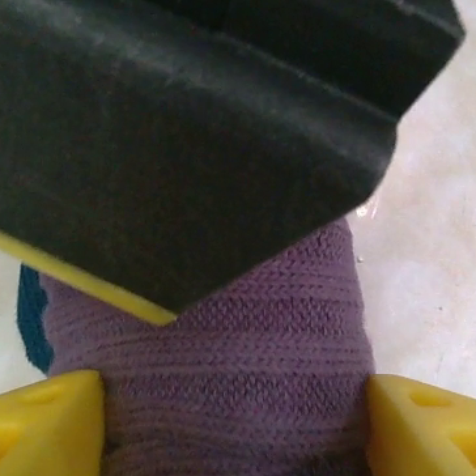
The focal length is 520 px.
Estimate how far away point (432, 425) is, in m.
0.070
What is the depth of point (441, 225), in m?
0.139
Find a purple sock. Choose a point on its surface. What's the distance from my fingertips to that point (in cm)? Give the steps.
Where the fingertips would meet: pixel (235, 398), depth ≈ 9.4 cm
Purple sock: pixel (237, 409), depth ≈ 8.3 cm
Forward = object depth - fingertip depth = 8.3 - 9.4 = -1.1 cm
Right of the fingertips ≈ 0.0 cm
Down from the fingertips ≈ -0.2 cm
Total distance = √(forward² + right² + down²) = √((-1.1)² + 0.0² + (-0.2)²) = 1.1 cm
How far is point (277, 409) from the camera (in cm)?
8.4
